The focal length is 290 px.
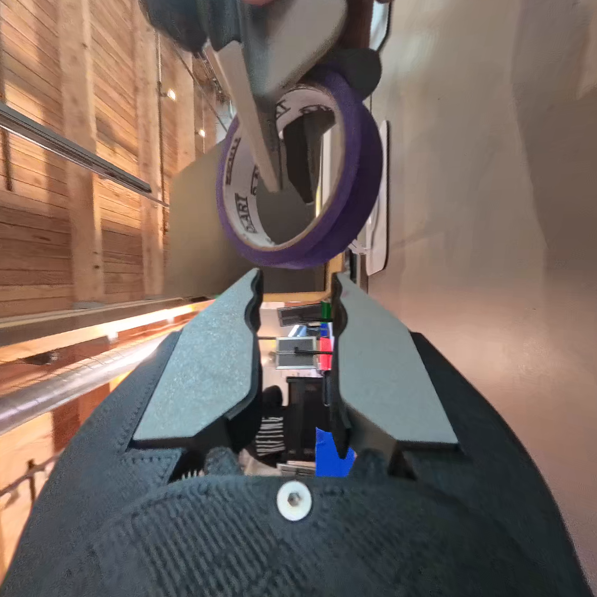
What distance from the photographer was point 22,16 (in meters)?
2.541

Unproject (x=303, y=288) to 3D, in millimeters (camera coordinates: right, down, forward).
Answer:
(7, -14, 409)

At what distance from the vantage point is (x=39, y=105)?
2.699m

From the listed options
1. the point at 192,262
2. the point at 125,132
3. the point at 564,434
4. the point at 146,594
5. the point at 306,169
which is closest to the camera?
the point at 146,594

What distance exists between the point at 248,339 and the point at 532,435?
14.4cm

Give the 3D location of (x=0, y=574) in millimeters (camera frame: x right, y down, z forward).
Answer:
(-2083, 1928, 1994)

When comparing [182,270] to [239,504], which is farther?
[182,270]

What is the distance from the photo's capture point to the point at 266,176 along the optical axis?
0.472ft

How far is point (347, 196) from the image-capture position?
0.411ft

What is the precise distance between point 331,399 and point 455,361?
0.564 ft

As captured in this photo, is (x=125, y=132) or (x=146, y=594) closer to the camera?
(x=146, y=594)

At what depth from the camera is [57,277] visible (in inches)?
113.18

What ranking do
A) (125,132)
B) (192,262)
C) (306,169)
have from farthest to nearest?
(125,132) → (192,262) → (306,169)

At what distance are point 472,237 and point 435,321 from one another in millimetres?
84

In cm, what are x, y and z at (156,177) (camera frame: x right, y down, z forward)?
(-206.1, -174.8, 416.7)

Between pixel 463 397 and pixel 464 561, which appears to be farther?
pixel 463 397

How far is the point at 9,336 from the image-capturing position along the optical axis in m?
1.604

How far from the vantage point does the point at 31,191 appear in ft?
8.558

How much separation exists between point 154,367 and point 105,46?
17.057 feet

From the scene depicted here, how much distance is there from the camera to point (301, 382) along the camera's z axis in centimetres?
166.7

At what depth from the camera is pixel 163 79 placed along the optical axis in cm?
477.1

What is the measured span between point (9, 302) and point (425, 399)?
3.417 meters

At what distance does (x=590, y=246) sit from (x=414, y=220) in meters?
0.212
